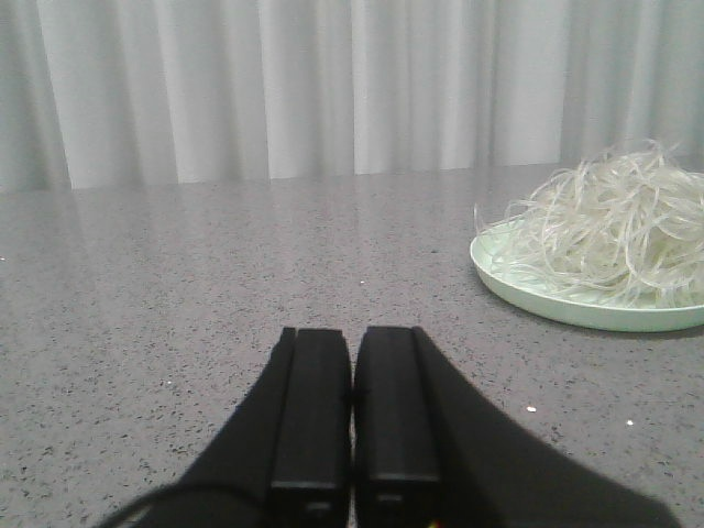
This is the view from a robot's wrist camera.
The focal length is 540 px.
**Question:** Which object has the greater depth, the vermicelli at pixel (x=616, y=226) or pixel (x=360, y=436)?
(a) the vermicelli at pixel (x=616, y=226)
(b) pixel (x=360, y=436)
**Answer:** a

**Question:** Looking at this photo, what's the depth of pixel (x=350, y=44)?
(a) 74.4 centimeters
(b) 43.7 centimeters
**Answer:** a

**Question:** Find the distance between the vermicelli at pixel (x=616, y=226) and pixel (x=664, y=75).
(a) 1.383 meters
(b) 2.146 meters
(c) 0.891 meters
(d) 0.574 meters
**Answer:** d

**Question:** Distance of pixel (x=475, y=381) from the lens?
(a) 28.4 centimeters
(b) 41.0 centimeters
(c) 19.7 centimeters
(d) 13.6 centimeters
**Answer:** a

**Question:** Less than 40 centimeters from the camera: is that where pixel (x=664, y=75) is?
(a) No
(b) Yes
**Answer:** a

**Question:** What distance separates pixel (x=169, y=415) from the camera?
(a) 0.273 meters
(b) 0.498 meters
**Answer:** a

